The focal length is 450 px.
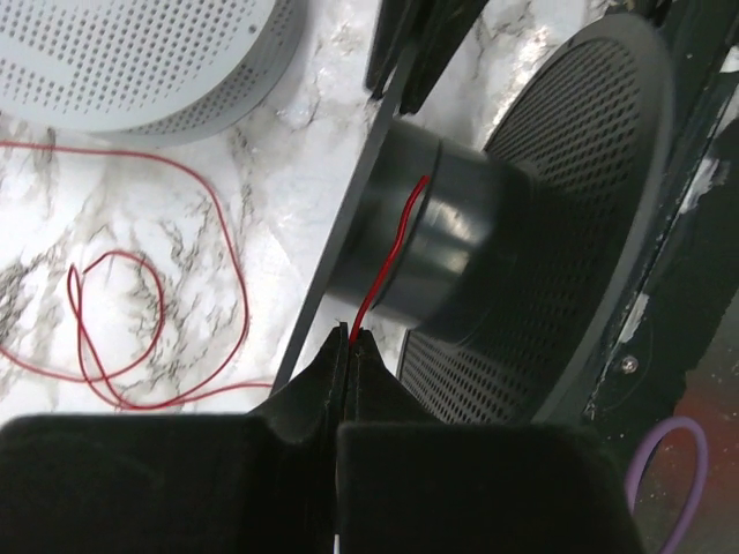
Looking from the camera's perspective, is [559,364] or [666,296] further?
[666,296]

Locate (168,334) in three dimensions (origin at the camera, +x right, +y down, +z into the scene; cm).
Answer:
(-13.8, 3.5, 30.3)

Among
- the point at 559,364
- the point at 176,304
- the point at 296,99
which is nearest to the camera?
the point at 559,364

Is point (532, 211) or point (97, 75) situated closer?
point (532, 211)

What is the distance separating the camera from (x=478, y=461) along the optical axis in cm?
3.2

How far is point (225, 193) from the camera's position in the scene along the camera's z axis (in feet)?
0.945

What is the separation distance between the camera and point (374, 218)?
0.165 meters

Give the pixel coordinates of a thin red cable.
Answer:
(389, 260)

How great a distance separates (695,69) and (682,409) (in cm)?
23.0

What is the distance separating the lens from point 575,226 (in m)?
0.132

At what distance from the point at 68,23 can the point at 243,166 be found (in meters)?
0.108

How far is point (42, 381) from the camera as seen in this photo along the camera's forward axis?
1.005ft

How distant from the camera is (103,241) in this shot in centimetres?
29.1

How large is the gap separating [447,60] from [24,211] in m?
0.303

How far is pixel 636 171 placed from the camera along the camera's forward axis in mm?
109

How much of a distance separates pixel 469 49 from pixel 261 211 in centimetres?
16.5

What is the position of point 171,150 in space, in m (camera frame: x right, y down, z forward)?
(-0.126, -0.083, 0.282)

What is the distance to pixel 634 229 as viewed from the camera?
104 mm
